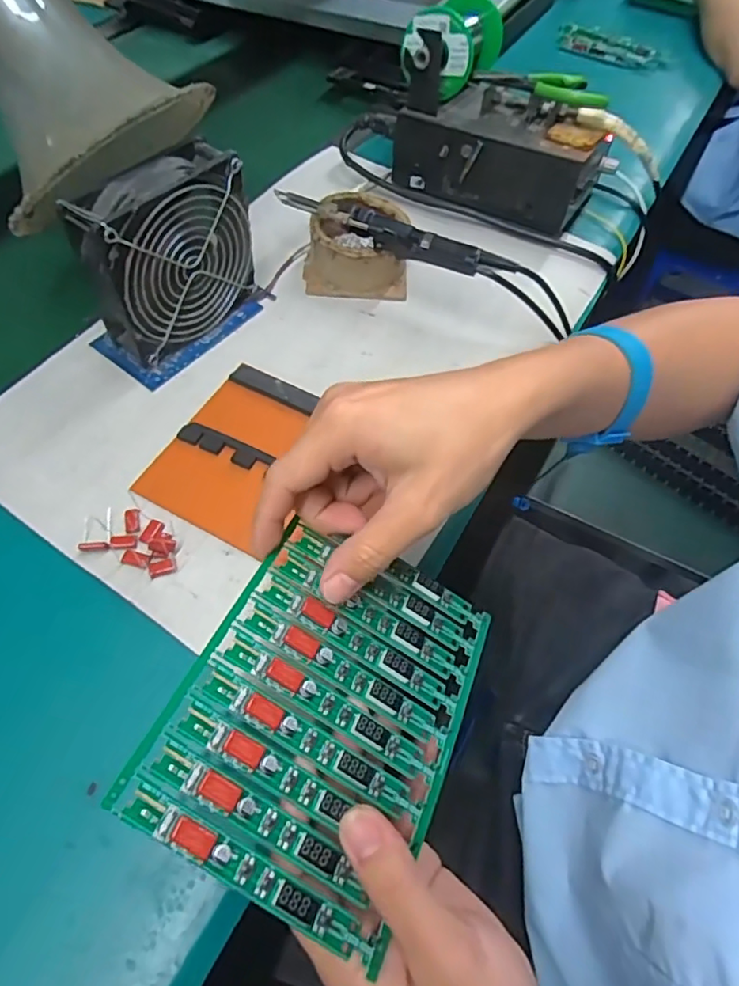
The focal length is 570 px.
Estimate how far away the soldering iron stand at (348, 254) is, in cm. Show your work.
Opposite edges: (356, 191), (356, 299)
Physical size parallel to the image plane ≈ 9.3 cm
Apparent size = 299 - 191 = 108 px
Depth = focal length · physical size / apparent size = 570 · 9.3 / 108 = 49.1 cm
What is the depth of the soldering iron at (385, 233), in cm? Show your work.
Opposite edges: (277, 191), (487, 272)
Physical size parallel to the image plane ≈ 17.9 cm
Apparent size = √((487 - 277)² + (272 - 191)²) = 225 px
Depth = focal length · physical size / apparent size = 570 · 17.9 / 225 = 45.3 cm
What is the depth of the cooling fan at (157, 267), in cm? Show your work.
Opposite edges: (71, 240), (241, 162)
Physical size parallel to the image plane ≈ 13.7 cm
Apparent size = √((241 - 71)² + (240 - 162)²) = 187 px
Depth = focal length · physical size / apparent size = 570 · 13.7 / 187 = 41.8 cm
